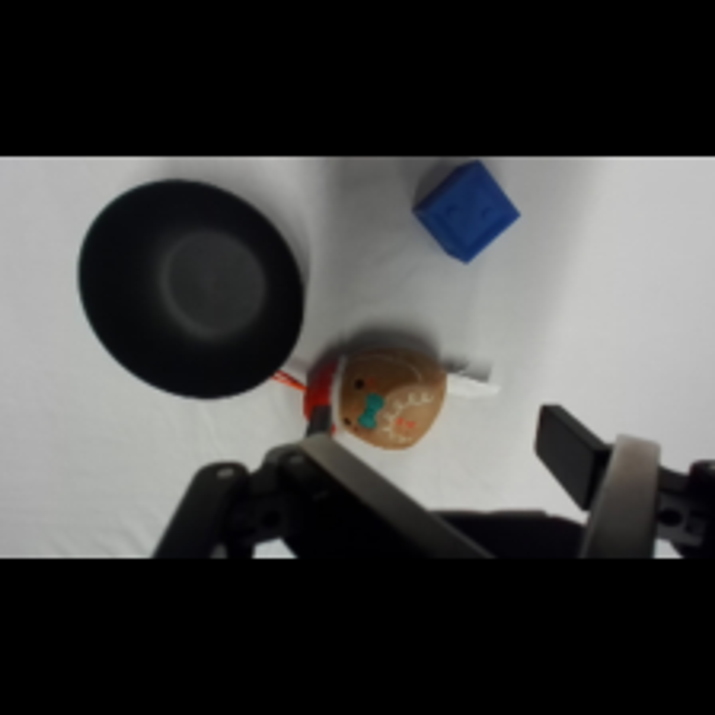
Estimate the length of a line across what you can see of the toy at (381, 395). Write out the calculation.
True size ≈ 8.5 cm
Opposite edges: (363, 437), (402, 350)
Size in pixels = √((402 − 363)² + (437 − 350)²) = 95 px
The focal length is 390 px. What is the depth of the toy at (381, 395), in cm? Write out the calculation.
Distance = focal length × true size / size in pixels = 390 × 8.5 / 95 = 34.9 cm
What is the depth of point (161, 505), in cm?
45.5
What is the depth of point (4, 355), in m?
0.38
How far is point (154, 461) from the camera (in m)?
0.43
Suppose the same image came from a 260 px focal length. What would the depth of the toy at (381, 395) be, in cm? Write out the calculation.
Distance = focal length × true size / size in pixels = 260 × 8.5 / 95 = 23.3 cm
